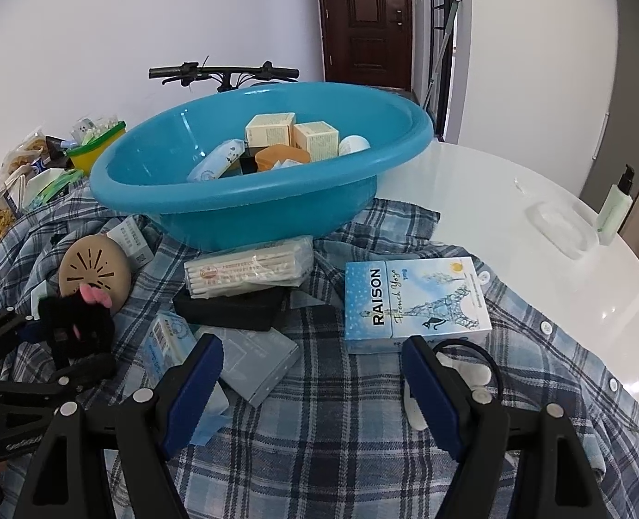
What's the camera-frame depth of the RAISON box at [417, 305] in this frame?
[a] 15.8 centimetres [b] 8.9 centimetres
a
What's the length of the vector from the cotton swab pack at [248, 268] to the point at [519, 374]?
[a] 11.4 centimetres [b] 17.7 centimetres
b
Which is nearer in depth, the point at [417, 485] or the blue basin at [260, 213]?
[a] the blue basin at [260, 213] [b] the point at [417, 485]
b
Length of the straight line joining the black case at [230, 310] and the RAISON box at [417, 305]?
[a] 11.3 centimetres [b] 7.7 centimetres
a
